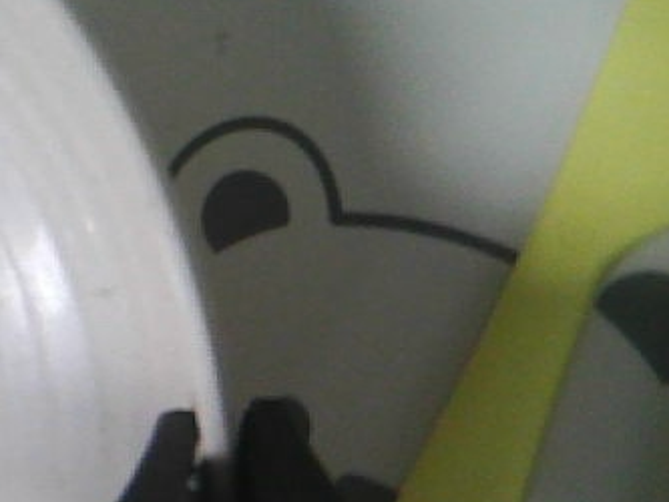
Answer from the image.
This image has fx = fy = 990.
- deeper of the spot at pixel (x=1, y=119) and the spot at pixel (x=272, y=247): the spot at pixel (x=272, y=247)
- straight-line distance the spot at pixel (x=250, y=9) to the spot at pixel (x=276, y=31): 0.7 centimetres
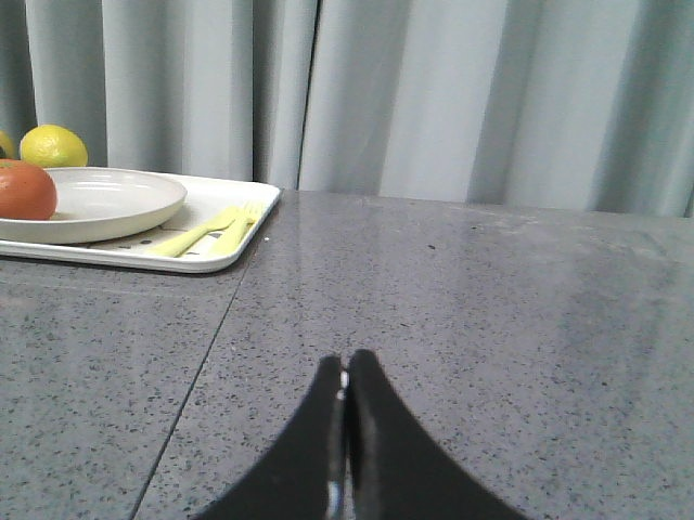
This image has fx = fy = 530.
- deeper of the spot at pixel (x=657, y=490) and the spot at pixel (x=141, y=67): the spot at pixel (x=141, y=67)
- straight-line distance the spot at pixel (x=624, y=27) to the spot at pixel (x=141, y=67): 59.3 centimetres
